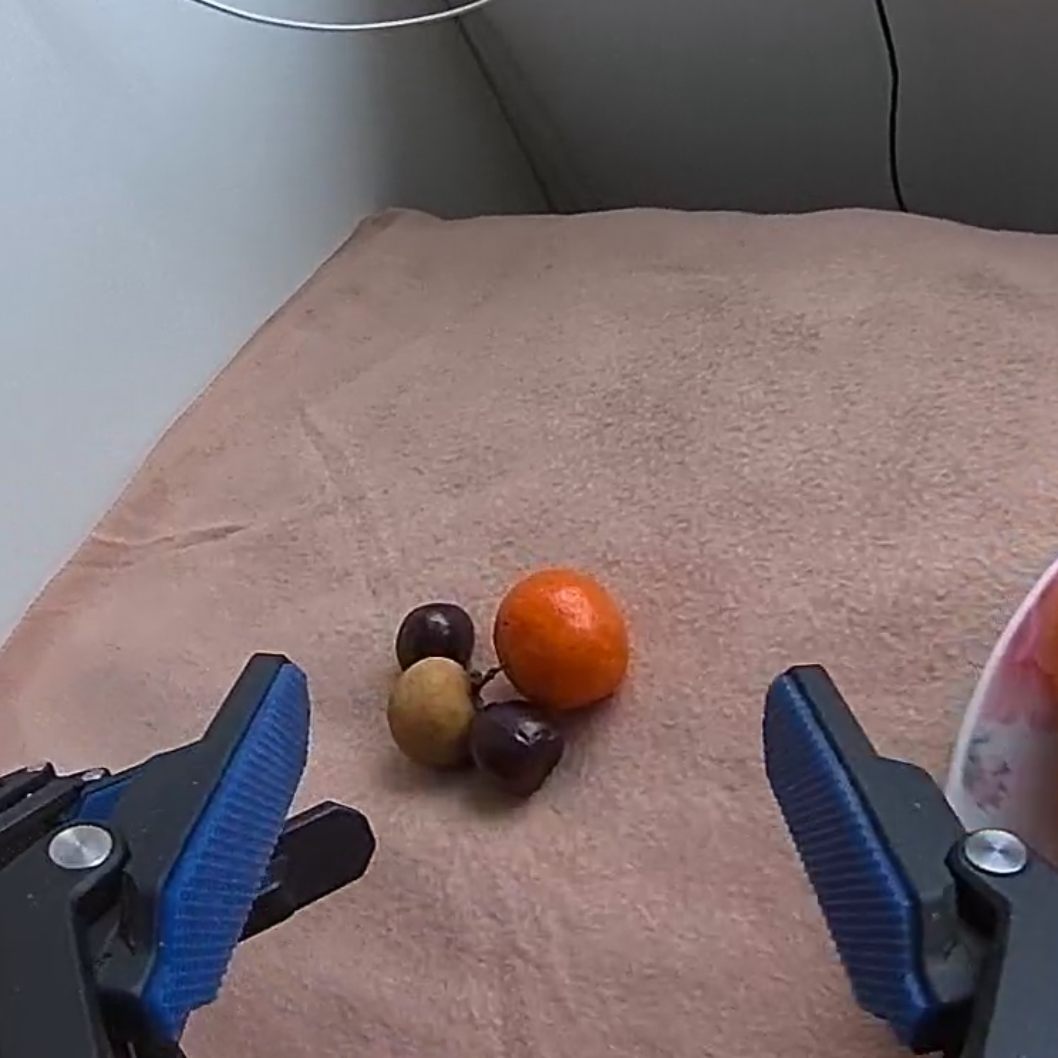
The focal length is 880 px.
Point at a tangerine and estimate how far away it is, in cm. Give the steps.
Position in the image: (565, 647)
Endpoints: (542, 571), (581, 708)
Size in pixels = sqrt((581 - 542)**2 + (708 - 571)**2) = 142 px
Real size ~ 3.7 cm
Distance = focal length * real size / size in pixels = 880 * 3.7 / 142 = 22.9 cm
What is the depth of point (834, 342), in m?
0.273
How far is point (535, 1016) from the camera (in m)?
0.170
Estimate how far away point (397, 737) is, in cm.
23.0
